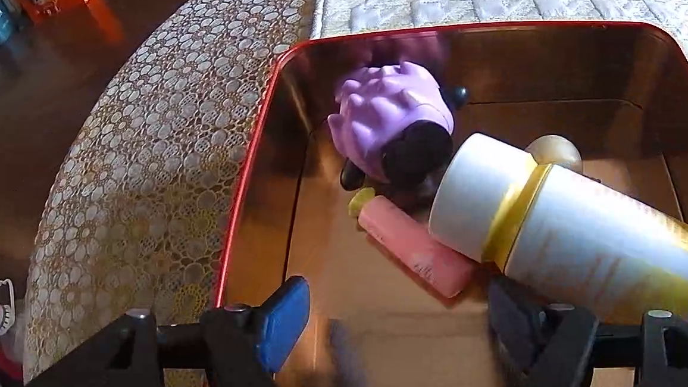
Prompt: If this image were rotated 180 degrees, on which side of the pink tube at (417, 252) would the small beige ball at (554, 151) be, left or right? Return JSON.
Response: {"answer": "left"}

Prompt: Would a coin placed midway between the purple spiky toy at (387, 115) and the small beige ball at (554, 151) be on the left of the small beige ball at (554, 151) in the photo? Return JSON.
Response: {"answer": "yes"}

